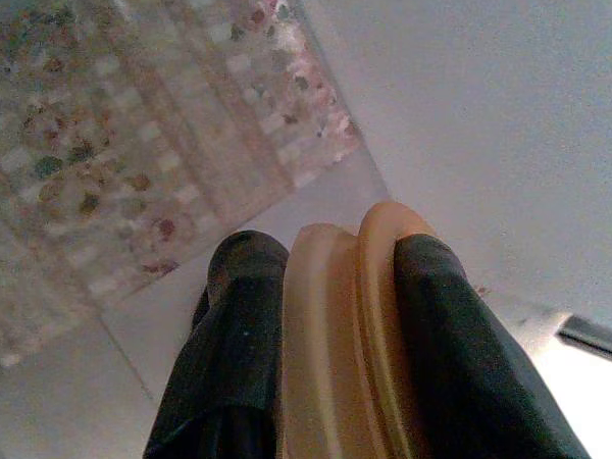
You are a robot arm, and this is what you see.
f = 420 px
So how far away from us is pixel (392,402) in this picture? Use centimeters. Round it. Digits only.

6

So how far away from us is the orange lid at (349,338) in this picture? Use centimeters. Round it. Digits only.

7

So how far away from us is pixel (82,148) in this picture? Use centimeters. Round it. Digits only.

58

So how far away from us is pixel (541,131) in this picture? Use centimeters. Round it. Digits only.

34

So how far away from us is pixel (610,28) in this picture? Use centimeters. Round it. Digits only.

25

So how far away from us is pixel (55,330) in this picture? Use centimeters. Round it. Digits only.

60

